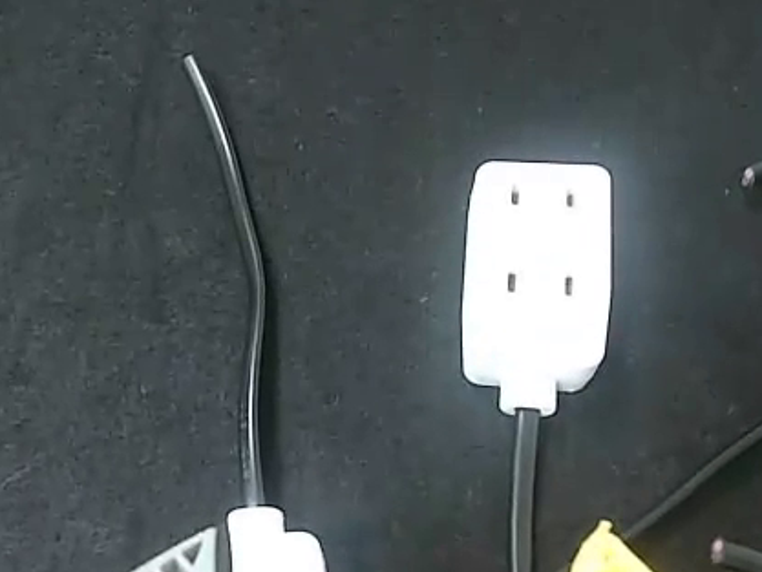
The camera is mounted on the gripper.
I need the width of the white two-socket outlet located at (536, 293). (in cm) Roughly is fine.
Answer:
That'd be about 3 cm.
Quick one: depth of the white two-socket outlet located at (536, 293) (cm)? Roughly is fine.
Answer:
About 17 cm from the camera.
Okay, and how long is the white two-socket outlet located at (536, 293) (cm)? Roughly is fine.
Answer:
Looks like 5 cm.
